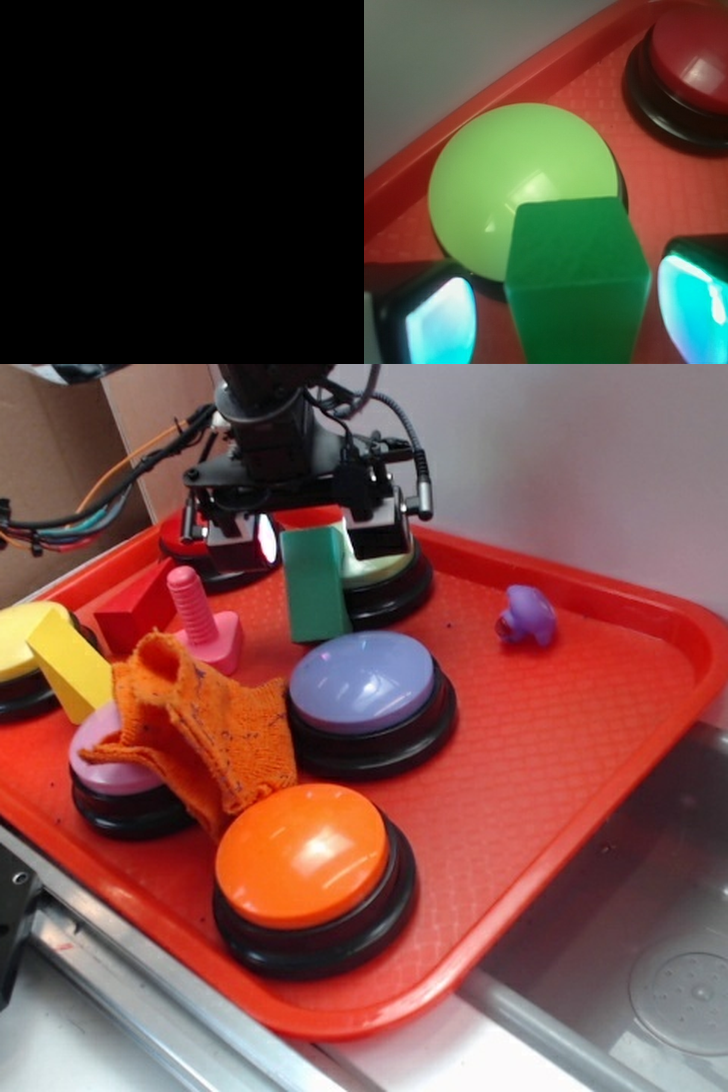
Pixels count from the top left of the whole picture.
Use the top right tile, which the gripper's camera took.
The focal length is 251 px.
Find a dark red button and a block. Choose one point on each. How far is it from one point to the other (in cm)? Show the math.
Dark red button: at (711, 64), depth ~ 11.4 cm
Block: at (575, 280), depth ~ 5.0 cm
Difference across the image ~ 10.1 cm
Depth difference = 11.4 - 5.0 = 6.4 cm
Total distance = sqrt(difference across the image**2 + depth difference**2) = sqrt(10.1**2 + 6.4**2) = 12.0 cm
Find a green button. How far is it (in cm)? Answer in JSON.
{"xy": [521, 182], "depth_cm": 9.0}
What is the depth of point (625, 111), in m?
0.144
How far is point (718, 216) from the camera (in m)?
0.122
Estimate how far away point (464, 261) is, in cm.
8.4
